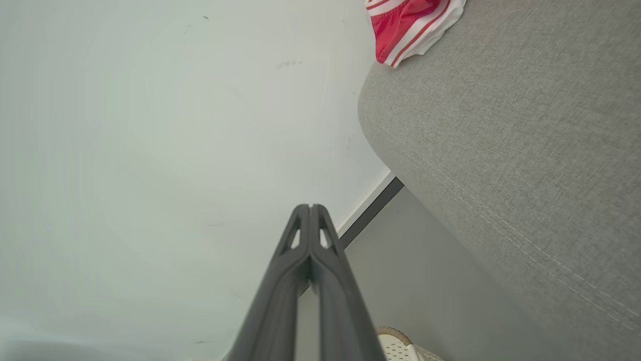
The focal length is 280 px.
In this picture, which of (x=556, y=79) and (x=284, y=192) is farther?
(x=284, y=192)

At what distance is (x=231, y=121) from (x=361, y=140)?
307mm

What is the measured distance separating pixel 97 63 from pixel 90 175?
0.25 meters

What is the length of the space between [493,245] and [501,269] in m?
0.02

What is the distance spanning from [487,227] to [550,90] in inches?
3.95

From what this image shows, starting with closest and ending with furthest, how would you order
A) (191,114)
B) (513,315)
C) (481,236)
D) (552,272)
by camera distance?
(552,272)
(481,236)
(513,315)
(191,114)

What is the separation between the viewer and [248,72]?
555 mm

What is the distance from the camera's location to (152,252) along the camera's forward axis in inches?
27.72

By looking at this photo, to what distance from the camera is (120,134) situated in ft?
1.83

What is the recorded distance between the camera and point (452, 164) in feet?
0.78

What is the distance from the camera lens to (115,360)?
0.88 meters

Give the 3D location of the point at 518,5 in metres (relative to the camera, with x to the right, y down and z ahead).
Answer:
(0.158, -0.139, 0.217)

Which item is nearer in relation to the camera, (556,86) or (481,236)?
(556,86)

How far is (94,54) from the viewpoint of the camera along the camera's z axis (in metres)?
0.49

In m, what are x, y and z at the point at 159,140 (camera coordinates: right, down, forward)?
(-0.350, -0.087, 0.580)

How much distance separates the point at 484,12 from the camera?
9.84 inches

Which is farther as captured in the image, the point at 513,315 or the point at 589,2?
the point at 513,315

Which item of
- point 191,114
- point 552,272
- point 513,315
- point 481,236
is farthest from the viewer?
point 191,114

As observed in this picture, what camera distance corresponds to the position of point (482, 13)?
0.826ft

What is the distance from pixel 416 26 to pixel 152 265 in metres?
0.82

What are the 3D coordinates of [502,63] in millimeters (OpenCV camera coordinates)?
(141, -91, 214)

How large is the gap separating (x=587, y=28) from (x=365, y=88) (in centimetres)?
30.4

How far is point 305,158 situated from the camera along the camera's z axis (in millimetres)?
665
